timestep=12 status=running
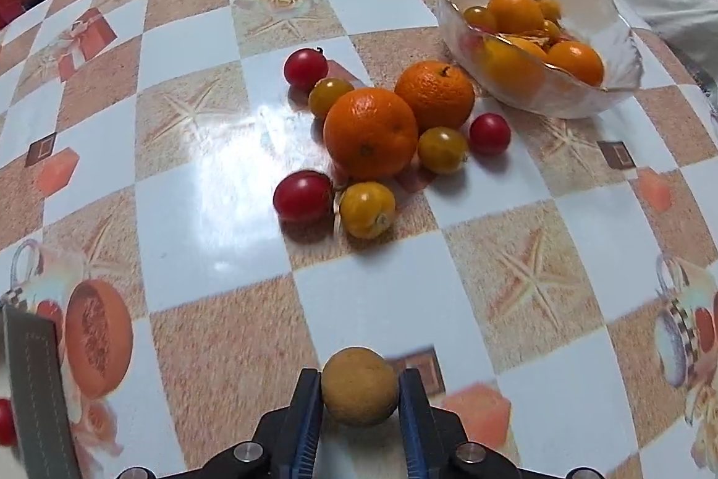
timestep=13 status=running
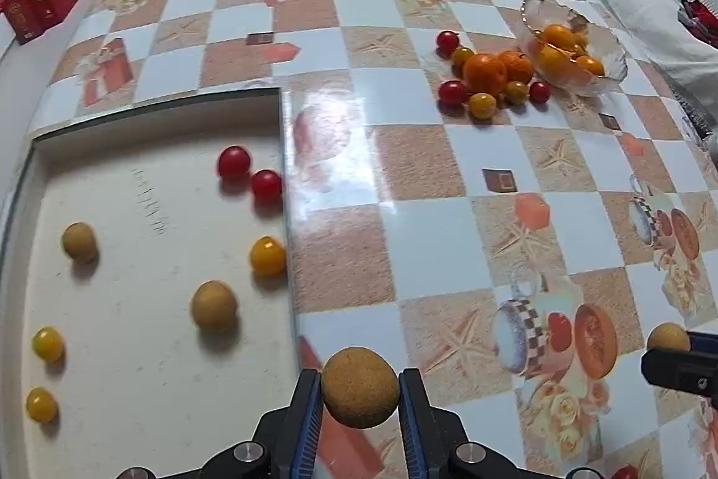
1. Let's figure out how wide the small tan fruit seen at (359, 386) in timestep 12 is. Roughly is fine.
Roughly 2cm.
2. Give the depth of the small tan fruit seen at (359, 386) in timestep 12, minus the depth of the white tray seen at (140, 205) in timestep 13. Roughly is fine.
-12cm.
